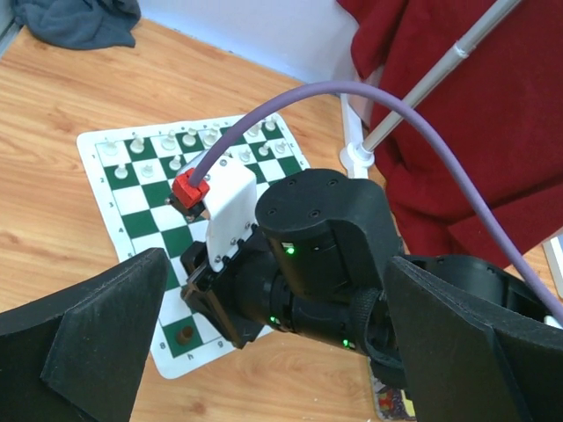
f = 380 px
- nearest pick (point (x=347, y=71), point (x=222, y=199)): point (x=222, y=199)
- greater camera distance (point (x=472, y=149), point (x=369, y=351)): point (x=472, y=149)
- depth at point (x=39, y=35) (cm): 53.6
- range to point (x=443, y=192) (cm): 59.0
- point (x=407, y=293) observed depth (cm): 12.3
